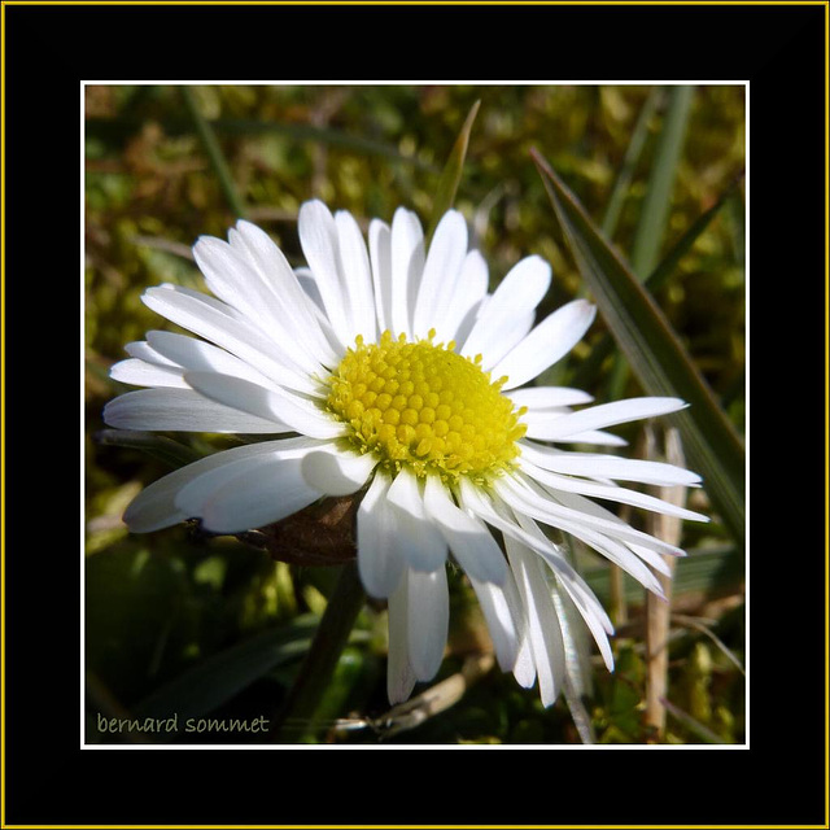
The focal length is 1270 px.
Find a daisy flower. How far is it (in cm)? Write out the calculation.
Position in the image: (400, 429)
Edge pixels: (151, 289), (659, 585)
Span in the image = sqrt((659 - 151)**2 + (585 - 289)**2) = 588 px
Physical span ~ 2.1 cm
Depth = focal length * physical span / span in the image = 1270 * 2.1 / 588 = 4.5 cm
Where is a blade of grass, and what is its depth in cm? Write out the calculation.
Position in the image: (656, 353)
Edge pixels: (536, 154), (742, 547)
Span in the image = sqrt((742 - 536)**2 + (547 - 154)**2) = 444 px
Physical span ~ 1.9 cm
Depth = focal length * physical span / span in the image = 1270 * 1.9 / 444 = 5.4 cm
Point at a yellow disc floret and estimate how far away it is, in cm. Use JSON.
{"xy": [424, 407], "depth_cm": 4.6}
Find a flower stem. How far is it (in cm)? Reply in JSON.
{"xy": [322, 654], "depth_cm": 4.6}
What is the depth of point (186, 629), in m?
0.053
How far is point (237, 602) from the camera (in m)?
0.055
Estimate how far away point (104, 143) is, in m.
0.072
